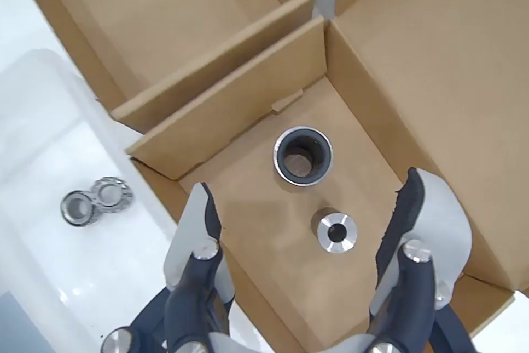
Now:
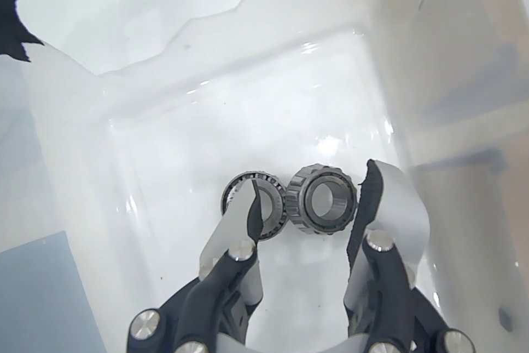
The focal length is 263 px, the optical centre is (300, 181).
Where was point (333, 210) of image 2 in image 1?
[117, 196]
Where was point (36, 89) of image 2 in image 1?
out of view
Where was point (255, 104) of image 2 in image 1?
[69, 155]
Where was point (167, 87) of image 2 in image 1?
[21, 161]
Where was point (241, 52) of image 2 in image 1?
[52, 131]
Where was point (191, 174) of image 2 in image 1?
[47, 203]
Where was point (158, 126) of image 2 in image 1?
[23, 184]
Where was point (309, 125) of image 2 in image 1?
[100, 157]
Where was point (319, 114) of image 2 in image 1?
[103, 150]
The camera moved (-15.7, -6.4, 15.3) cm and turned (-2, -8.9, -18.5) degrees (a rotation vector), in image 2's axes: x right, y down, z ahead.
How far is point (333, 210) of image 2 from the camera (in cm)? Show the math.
In image 1: (117, 196)
Lens distortion: small
With the camera's turn undone = (117, 196) rotated by (2, 8.9, 18.5) degrees = (177, 138)
Shift in x = 177 − 333 = -156 px
Pixels from centre = 177 − 300 = -123 px
Depth = (focal length × move right − pixels from centre × move ahead) / shift = (263 × (-15.7) − (-123) × 15.3) / (-156) = (-4129.1 − (-1881.9)) / (-156) = -2247.2 / (-156) = 14.4 cm
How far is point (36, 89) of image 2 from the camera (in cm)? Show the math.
In image 1: out of view, so can't triangulate
Depth by eye ≈ 16.7 cm
